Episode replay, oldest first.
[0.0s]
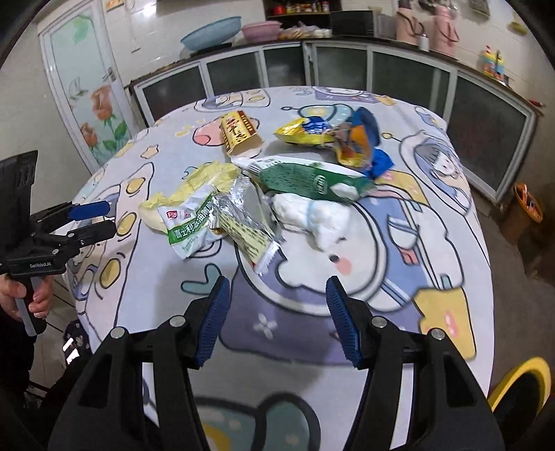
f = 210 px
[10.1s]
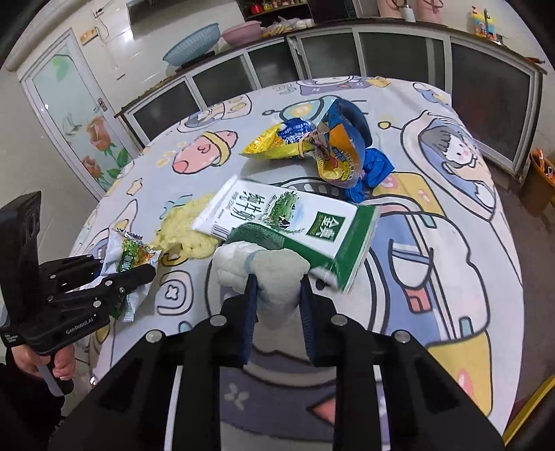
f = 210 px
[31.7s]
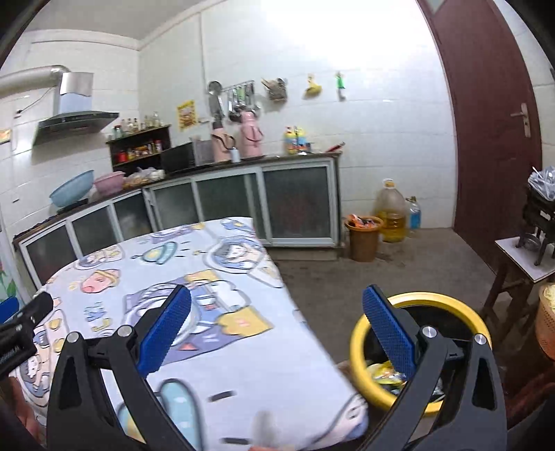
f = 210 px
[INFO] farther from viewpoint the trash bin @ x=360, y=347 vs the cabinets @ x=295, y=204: the cabinets
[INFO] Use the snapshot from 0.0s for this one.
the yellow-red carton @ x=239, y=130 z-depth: 32 cm
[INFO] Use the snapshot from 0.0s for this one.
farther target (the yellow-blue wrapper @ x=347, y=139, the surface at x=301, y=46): the surface at x=301, y=46
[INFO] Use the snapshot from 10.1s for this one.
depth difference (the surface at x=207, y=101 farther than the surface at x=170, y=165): 92 cm
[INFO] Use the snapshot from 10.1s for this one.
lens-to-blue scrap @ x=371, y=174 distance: 19 cm
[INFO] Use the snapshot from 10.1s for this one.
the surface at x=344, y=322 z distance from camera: 8 cm
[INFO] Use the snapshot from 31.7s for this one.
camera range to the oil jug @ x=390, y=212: 156 cm
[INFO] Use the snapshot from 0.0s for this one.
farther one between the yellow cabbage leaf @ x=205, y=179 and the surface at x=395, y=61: the surface at x=395, y=61
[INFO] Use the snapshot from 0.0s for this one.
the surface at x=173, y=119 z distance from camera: 54 cm
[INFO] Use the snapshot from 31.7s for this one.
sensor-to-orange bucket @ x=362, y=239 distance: 135 cm
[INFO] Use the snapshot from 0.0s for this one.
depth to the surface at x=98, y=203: 20 cm
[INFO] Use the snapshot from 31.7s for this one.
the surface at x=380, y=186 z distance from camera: 171 cm
